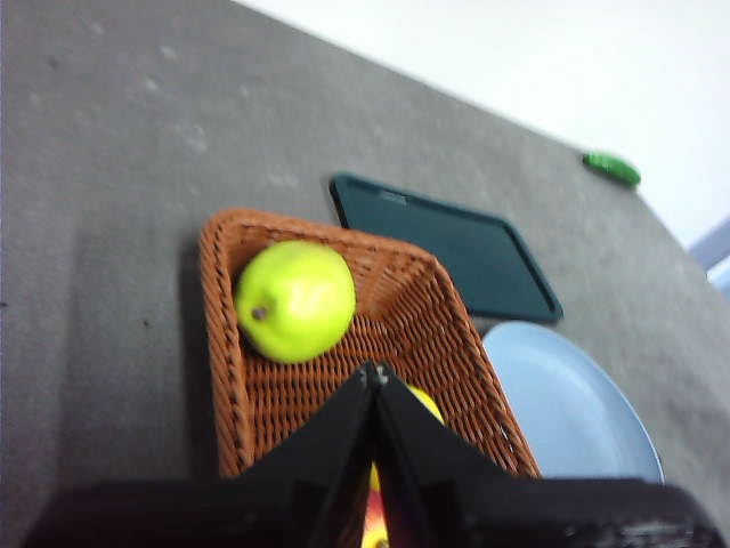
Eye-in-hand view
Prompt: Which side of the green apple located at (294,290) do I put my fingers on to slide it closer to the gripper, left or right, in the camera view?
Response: Left.

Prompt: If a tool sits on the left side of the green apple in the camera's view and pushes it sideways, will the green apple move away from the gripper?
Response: No.

